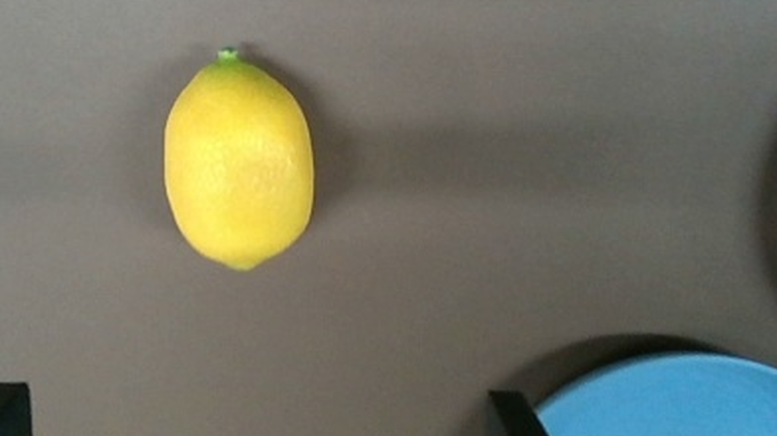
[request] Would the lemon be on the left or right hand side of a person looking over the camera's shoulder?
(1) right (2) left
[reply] 2
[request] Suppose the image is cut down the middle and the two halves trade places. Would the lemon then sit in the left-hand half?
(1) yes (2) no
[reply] 2
